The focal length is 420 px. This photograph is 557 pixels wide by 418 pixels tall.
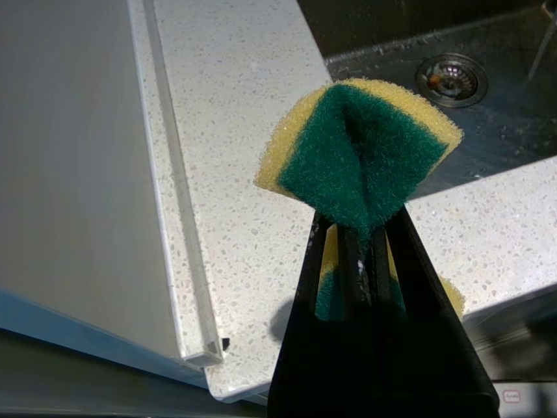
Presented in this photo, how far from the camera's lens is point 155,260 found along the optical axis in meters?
0.273

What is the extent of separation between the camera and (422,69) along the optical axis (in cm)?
68.7

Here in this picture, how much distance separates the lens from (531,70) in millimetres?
664

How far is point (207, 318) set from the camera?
0.292 metres

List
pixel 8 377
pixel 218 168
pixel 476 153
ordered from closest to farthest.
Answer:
pixel 8 377
pixel 218 168
pixel 476 153

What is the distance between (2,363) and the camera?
0.170m

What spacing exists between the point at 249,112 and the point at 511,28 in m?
0.589

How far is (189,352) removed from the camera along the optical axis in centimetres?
26.5

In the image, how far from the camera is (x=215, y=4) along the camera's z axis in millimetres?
441

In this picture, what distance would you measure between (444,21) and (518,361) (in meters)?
0.776

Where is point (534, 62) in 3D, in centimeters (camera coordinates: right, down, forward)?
(43.1, -24.8, 67.1)

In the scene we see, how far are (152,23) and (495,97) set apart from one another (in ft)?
1.702

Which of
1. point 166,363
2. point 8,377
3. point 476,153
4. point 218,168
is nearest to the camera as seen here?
point 8,377

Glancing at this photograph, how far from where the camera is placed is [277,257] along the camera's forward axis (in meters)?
0.325

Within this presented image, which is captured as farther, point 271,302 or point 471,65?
point 471,65

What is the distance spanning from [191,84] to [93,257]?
24.5 cm

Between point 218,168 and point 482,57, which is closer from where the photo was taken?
point 218,168

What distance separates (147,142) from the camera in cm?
34.7

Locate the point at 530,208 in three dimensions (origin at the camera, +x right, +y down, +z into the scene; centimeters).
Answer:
(19.7, 0.0, 31.2)

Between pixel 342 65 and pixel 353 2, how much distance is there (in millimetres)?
106

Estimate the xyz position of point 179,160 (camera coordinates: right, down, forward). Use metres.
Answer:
(-0.079, -0.039, 0.356)

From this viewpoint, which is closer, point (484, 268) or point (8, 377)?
point (8, 377)

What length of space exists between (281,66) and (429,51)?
42.0 centimetres
